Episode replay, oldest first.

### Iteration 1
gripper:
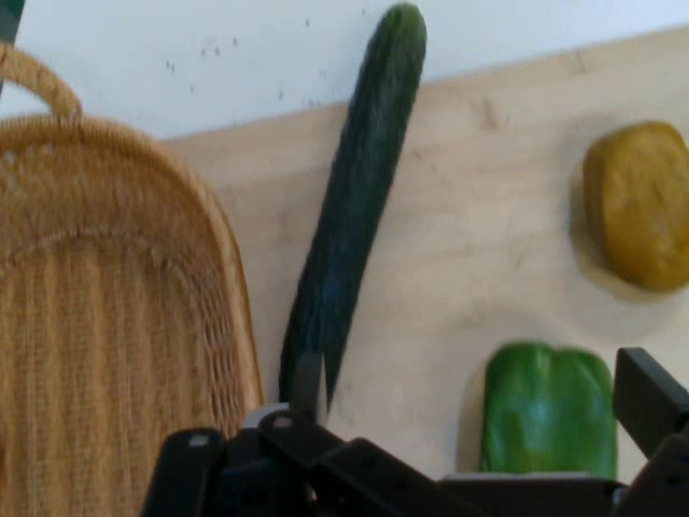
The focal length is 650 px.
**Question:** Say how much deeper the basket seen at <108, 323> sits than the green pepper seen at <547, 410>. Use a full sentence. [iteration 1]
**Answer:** The additional distance from the camera to the basket seen at <108, 323>, beyond the green pepper seen at <547, 410>, is 9.1 cm.


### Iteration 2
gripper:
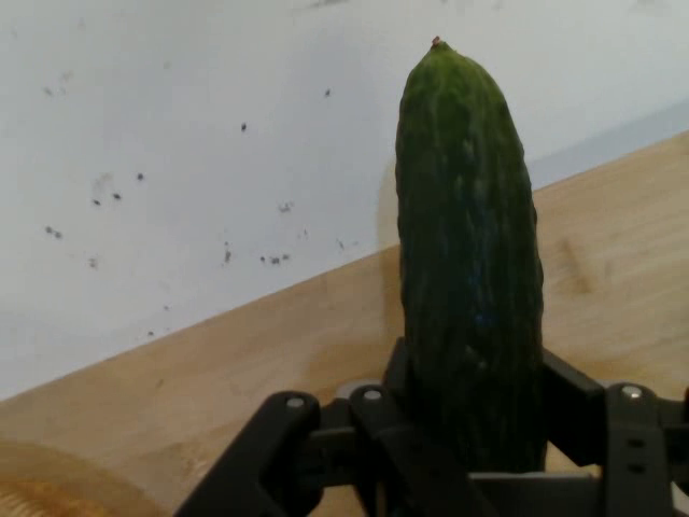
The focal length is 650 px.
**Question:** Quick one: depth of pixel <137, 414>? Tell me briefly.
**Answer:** Along the camera's viewing axis, pixel <137, 414> is 29.2 cm out.

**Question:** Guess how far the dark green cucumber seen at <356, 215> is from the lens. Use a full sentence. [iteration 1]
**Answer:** Looking through the camera, the dark green cucumber seen at <356, 215> is about 38.9 cm away.

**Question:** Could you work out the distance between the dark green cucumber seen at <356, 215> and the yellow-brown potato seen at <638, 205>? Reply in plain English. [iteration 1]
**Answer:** Straight-line distance, the dark green cucumber seen at <356, 215> to the yellow-brown potato seen at <638, 205>: 15.5 cm.

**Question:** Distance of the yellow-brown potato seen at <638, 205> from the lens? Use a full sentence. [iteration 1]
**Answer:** The estimated depth of the yellow-brown potato seen at <638, 205> from the camera is 35.2 cm.

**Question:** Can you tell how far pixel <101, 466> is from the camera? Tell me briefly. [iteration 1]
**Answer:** The camera sees pixel <101, 466> at a depth of 38.9 cm.

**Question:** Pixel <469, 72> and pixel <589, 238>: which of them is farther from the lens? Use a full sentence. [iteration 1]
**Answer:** Between pixel <469, 72> and pixel <589, 238>, the greater distance from the camera belongs to pixel <469, 72>.

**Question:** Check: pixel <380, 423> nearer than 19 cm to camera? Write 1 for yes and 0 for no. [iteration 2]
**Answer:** 1

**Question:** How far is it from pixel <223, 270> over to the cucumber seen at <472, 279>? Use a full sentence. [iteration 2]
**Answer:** The direct distance between pixel <223, 270> and the cucumber seen at <472, 279> works out to 18.8 cm.

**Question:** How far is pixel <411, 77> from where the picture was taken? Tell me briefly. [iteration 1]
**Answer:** The depth of pixel <411, 77> is 41.9 cm.

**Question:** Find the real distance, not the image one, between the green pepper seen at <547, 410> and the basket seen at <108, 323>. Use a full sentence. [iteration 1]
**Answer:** A straight line from the green pepper seen at <547, 410> to the basket seen at <108, 323> would be 27.3 cm long.

